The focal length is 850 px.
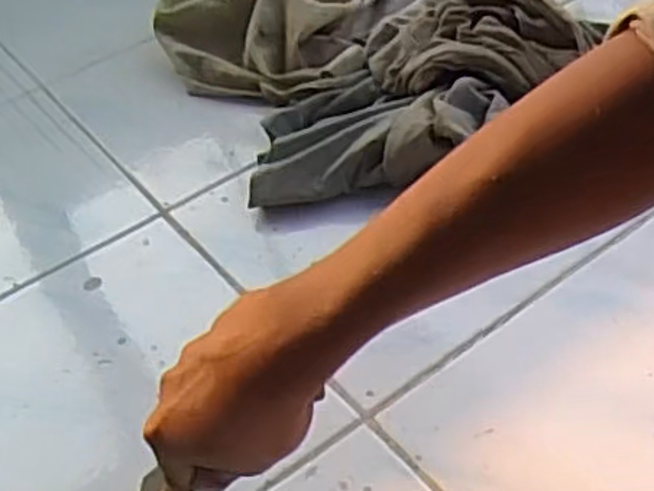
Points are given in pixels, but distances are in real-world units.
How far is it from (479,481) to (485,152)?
0.239m

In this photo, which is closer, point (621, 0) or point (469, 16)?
point (469, 16)

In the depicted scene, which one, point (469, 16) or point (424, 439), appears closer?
point (424, 439)

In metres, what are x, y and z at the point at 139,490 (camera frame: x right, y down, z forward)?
(-0.117, 0.155, 0.554)

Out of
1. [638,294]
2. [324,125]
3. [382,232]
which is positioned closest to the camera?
[382,232]

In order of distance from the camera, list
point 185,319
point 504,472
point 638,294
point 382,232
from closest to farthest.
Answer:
point 382,232 < point 504,472 < point 638,294 < point 185,319

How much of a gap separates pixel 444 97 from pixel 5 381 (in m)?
0.404

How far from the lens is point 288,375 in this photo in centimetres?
36.7

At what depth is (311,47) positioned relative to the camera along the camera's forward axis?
85.1 cm

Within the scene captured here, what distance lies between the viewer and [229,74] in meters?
0.883

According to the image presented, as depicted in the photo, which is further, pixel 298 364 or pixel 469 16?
pixel 469 16

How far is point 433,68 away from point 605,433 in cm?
36.6

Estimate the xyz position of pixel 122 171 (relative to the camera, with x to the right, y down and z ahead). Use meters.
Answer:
(-0.187, -0.068, 0.822)

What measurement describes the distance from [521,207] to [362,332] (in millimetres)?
86

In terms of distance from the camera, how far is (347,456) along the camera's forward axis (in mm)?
540

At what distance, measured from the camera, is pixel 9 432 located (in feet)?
2.020

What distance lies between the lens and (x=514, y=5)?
2.537 feet

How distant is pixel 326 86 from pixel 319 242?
174mm

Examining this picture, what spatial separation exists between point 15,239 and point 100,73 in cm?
26.2

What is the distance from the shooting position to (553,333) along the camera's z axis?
583 mm

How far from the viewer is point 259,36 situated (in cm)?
87.1

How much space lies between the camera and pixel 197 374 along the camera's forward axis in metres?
0.399

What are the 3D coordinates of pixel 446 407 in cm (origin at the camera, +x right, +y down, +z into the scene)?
(8.0, 10.7, 55.5)
